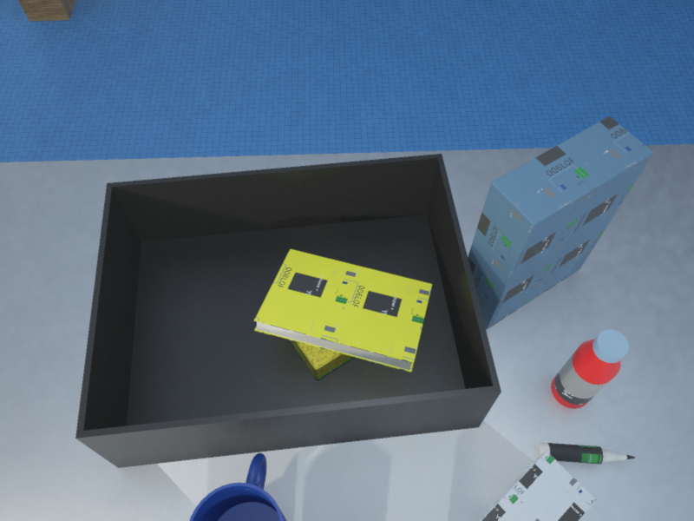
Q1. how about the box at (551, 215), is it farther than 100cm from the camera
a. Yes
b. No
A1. b

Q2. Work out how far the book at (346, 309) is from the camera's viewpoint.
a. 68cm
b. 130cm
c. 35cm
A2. a

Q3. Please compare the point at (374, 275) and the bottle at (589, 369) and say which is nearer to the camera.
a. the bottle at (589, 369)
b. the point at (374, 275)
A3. a

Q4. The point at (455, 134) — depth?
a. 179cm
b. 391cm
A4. a

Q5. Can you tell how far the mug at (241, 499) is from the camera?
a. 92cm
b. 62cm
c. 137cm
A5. b

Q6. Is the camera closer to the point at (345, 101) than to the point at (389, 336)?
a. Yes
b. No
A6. b

